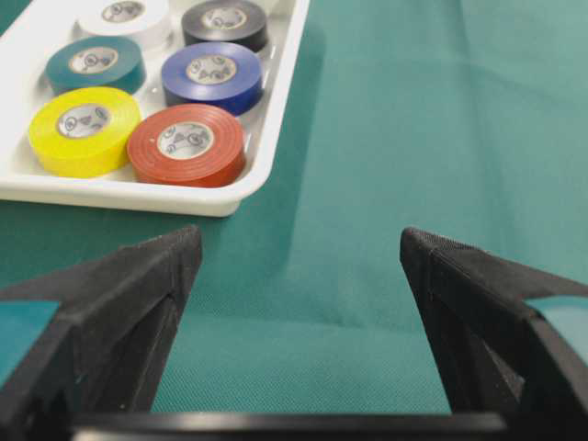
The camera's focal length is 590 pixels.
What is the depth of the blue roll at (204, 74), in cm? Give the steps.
Actual size ~ 7.4 cm
Edges: (163, 68), (261, 83)
Apparent size = sqrt((261 - 163)**2 + (83 - 68)**2) = 99 px
Depth = focal length * actual size / apparent size = 590 * 7.4 / 99 = 44.1 cm
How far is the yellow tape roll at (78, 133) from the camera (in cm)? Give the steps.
Actual size ~ 6.9 cm
Edges: (28, 132), (131, 132)
Apparent size = 131 - 28 = 103 px
Depth = focal length * actual size / apparent size = 590 * 6.9 / 103 = 39.5 cm
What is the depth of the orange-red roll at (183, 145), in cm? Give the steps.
Actual size ~ 7.5 cm
Edges: (127, 145), (243, 145)
Apparent size = 243 - 127 = 116 px
Depth = focal length * actual size / apparent size = 590 * 7.5 / 116 = 38.1 cm
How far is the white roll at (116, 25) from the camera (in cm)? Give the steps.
Actual size ~ 7.6 cm
Edges: (79, 25), (171, 25)
Apparent size = 171 - 79 = 92 px
Depth = focal length * actual size / apparent size = 590 * 7.6 / 92 = 48.7 cm
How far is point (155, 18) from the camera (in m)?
0.487
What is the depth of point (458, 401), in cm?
12.6
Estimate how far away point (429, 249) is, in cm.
14.1
